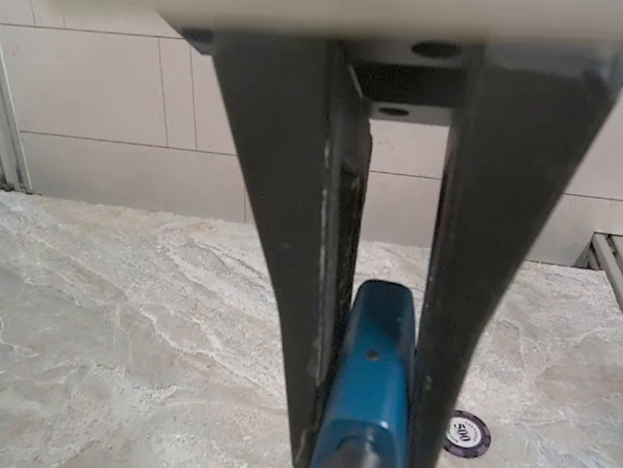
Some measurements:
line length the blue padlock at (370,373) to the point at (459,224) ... 3.2 cm
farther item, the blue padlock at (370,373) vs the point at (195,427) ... The point at (195,427)
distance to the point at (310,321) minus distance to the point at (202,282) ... -46.3 cm
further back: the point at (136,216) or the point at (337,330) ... The point at (136,216)
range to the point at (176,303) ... 53.4 cm
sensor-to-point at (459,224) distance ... 9.0 cm
